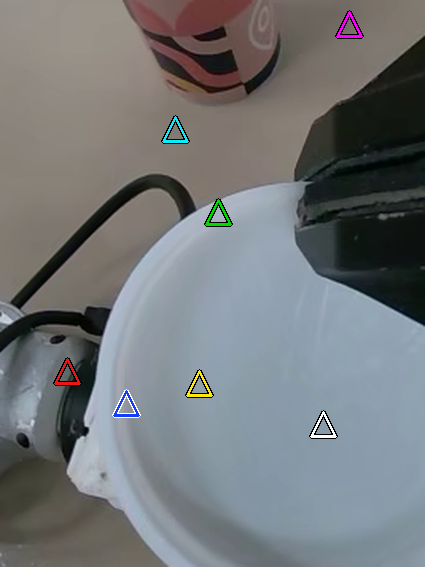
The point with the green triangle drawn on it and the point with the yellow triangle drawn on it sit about 2.8 cm from each other.
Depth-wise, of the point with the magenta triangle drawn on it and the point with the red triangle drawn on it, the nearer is the point with the red triangle drawn on it.
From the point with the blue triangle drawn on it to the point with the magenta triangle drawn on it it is 26.5 cm.
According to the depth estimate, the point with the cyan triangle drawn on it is 30.6 cm from the camera.
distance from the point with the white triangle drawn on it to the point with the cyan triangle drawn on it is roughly 22.9 cm
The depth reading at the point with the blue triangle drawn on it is 9.8 cm.
